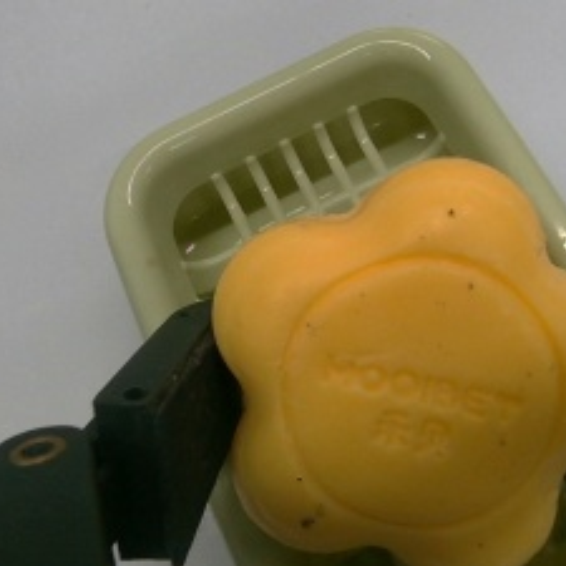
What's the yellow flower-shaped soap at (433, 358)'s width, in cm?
approximately 5.2 cm

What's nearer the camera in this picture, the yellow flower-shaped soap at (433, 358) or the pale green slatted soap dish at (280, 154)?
the yellow flower-shaped soap

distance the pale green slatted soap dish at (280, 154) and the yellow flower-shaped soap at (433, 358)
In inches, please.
approximately 3.1 in

